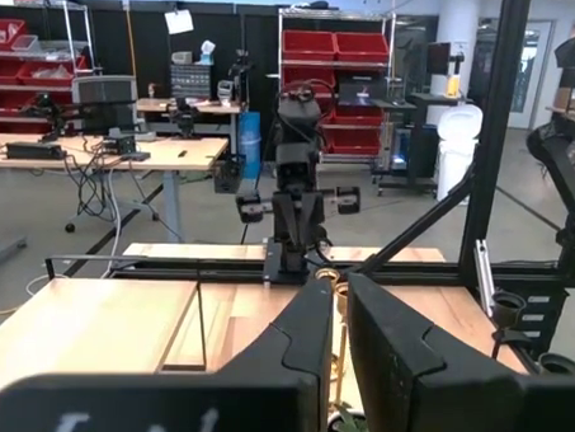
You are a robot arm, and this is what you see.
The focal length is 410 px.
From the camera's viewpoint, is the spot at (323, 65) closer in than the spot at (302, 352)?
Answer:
No
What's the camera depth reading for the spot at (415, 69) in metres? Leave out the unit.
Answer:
4.40
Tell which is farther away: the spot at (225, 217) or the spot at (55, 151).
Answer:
spot at (225, 217)
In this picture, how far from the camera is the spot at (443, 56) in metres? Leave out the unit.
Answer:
3.68
